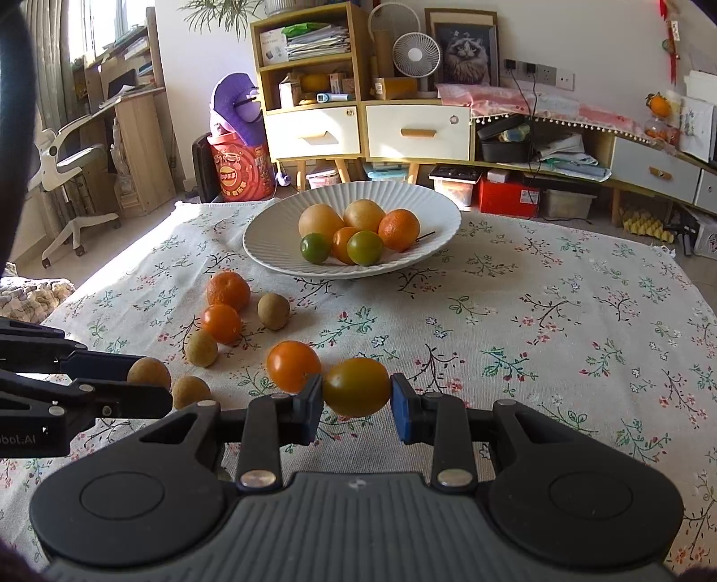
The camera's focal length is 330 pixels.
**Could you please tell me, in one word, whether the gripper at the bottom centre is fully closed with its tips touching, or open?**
Open

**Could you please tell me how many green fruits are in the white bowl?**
Two green fruits

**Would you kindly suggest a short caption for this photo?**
Robot gripper sorting fruit on a floral tablecloth

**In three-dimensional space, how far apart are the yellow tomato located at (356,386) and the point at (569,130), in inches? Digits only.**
50.6

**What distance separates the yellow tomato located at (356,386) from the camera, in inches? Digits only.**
5.2

